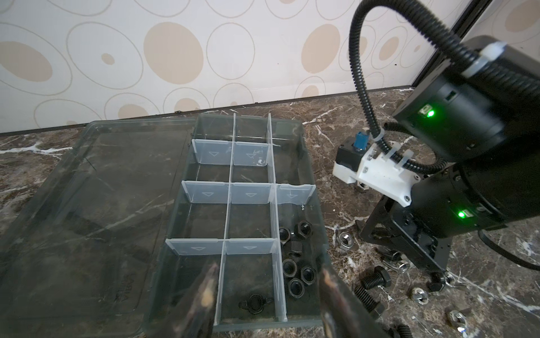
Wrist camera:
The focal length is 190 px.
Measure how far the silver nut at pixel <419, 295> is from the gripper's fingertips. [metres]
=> 0.272 metres
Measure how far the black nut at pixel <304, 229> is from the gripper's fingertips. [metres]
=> 0.200 metres
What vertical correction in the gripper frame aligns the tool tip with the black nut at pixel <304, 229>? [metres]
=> 0.118 metres down
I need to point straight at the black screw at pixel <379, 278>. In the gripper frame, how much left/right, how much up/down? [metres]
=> 0.148 metres right and 0.147 metres down
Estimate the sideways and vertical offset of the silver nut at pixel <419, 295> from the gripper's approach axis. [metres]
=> 0.199 metres right and 0.164 metres down
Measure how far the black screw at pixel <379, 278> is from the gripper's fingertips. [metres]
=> 0.230 metres
